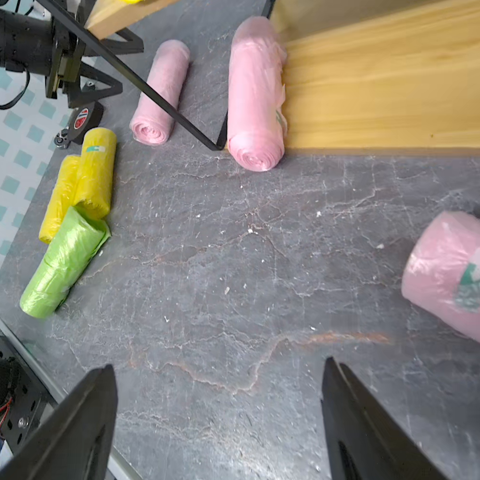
1. Please, the length of the labelled pink roll @ (258, 125)?
A: 14.5 centimetres
B: 21.4 centimetres
C: 31.7 centimetres
D: 9.8 centimetres
A
2. Do you know how wide the labelled pink roll @ (258, 125) is?
A: 3.0 centimetres
B: 5.0 centimetres
C: 8.5 centimetres
B
3. What is the distance between the camera and the labelled pink roll @ (258, 125)?
A: 56.3 centimetres
B: 38.6 centimetres
C: 18.1 centimetres
D: 26.5 centimetres
D
4. Please compute the straight-line distance between the labelled pink roll @ (258, 125) and the yellow roll @ (97, 157).
A: 29.8 centimetres
B: 101.3 centimetres
C: 16.2 centimetres
D: 54.9 centimetres
A
